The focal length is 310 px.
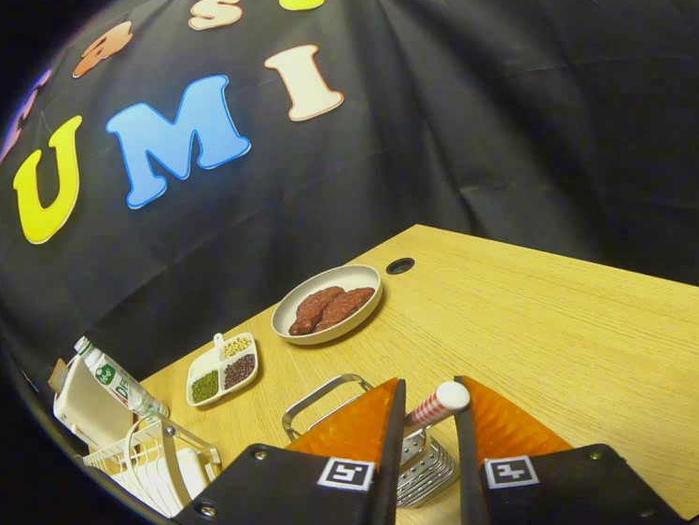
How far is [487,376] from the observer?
0.728 feet

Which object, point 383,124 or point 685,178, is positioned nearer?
point 685,178

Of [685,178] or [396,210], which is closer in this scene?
[685,178]

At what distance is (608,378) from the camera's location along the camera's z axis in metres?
0.15

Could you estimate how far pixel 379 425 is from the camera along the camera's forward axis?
0.326 ft

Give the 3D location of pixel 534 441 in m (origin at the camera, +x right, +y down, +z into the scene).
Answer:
(0.054, 0.068, 0.069)

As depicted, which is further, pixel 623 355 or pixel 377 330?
pixel 377 330

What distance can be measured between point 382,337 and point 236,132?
0.67 meters

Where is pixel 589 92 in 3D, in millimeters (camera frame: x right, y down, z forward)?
(476, -437, 406)

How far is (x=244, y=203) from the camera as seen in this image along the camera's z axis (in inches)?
28.25

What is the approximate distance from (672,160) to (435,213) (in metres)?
0.69

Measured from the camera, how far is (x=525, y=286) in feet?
1.00

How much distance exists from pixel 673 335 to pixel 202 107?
980mm

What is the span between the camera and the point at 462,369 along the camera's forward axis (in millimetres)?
244

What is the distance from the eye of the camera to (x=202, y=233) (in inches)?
26.79

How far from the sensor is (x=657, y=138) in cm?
30.4

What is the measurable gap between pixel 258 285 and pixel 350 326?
439 millimetres
